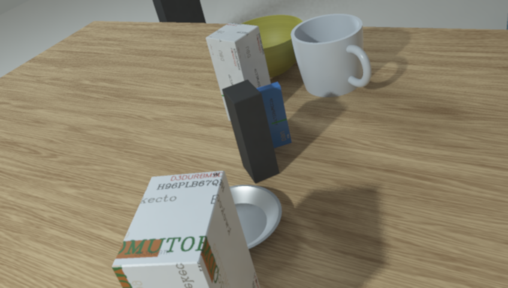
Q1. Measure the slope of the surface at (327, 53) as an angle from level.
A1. About 88°

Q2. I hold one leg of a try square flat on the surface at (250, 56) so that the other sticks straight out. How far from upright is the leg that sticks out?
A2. About 90°

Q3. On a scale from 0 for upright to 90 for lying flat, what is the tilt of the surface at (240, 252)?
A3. About 0°

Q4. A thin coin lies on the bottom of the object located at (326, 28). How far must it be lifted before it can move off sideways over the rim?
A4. About 7.4 cm

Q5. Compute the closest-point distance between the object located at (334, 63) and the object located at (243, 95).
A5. About 12.7 cm

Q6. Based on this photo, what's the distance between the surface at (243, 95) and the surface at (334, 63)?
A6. About 17.4 cm

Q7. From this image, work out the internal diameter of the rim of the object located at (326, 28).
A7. About 8.1 cm

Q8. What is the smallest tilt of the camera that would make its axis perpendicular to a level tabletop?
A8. About 56°

